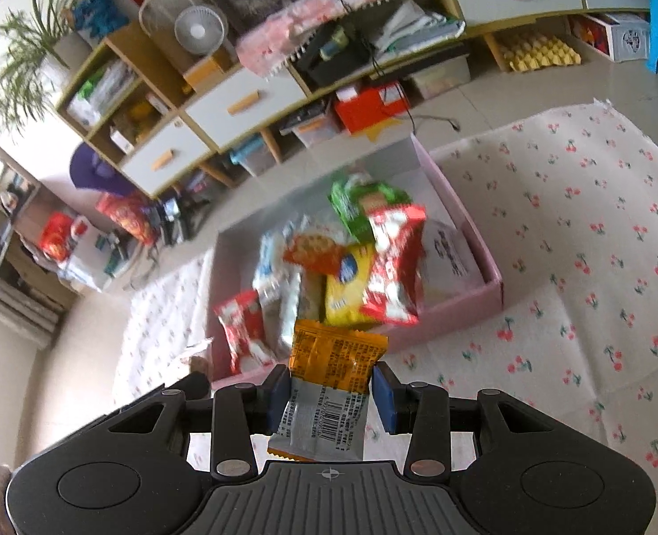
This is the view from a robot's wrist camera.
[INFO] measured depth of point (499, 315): 22 centimetres.
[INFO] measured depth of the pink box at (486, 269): 22 centimetres.
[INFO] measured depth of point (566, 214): 23 centimetres.
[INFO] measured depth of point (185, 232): 122 centimetres.
